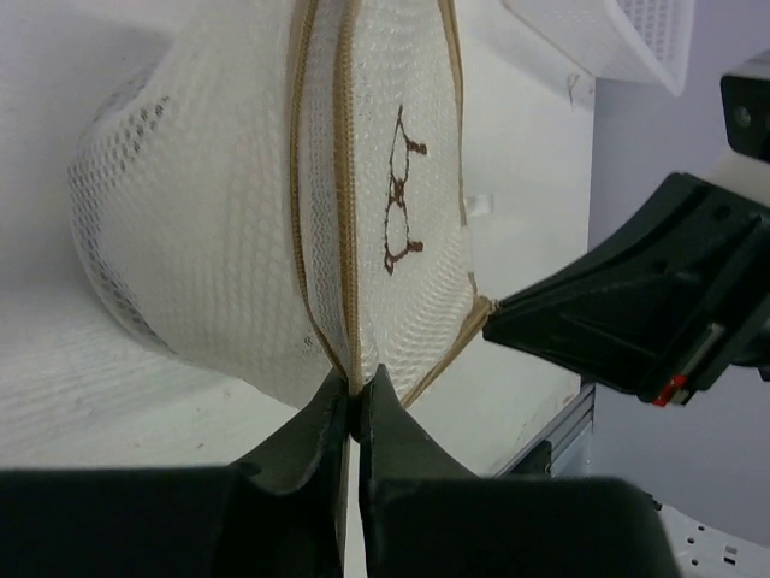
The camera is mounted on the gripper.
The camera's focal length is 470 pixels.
> In this image, is the bag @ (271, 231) less than 0.1 m from the tips of the fingers? (yes/no)
yes
